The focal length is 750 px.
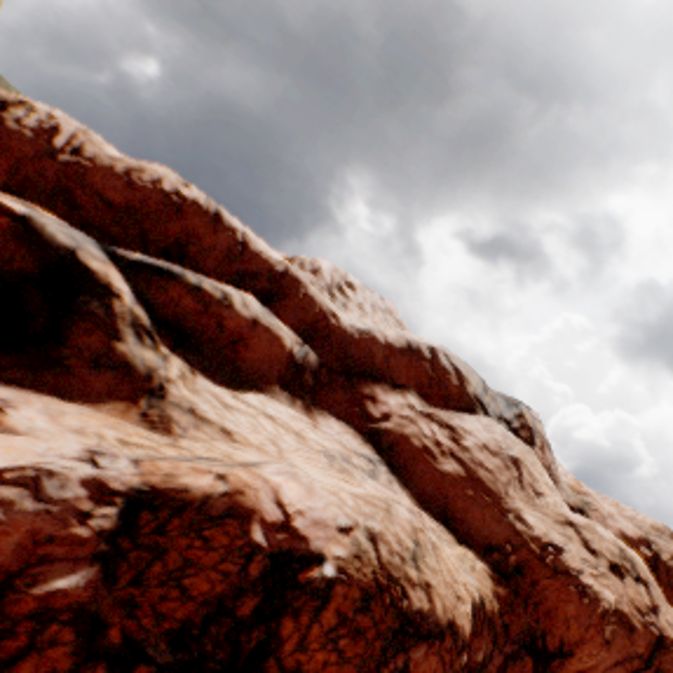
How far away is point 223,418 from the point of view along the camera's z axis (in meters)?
24.8

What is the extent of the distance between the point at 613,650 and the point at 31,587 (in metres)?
22.1

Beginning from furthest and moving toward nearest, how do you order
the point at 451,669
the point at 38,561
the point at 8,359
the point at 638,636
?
1. the point at 638,636
2. the point at 8,359
3. the point at 451,669
4. the point at 38,561

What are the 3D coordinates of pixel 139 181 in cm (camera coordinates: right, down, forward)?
(-732, -572, 3291)

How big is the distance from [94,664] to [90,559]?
2338 millimetres

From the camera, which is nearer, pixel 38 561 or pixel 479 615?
pixel 38 561

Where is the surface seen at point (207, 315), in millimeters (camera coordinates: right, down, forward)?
(-4364, -524, 28820)

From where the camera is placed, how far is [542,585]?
1102 inches

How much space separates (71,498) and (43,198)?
17.8 m

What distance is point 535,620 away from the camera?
27491 mm

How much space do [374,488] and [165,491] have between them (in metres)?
7.75

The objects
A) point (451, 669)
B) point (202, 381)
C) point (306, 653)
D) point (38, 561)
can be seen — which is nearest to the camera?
point (38, 561)

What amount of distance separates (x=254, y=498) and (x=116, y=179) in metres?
18.0

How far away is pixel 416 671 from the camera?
64.2 feet

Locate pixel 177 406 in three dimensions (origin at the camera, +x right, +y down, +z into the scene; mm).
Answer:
(-4649, 2317, 24116)

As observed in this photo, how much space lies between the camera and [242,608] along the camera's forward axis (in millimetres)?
17535

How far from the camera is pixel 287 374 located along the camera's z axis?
31.1 meters

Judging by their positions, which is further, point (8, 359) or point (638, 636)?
point (638, 636)

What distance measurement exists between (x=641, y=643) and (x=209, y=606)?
20.6 meters

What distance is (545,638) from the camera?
89.1ft

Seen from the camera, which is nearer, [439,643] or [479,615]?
[439,643]

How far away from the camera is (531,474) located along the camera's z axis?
33118 millimetres

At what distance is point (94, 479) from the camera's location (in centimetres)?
1856
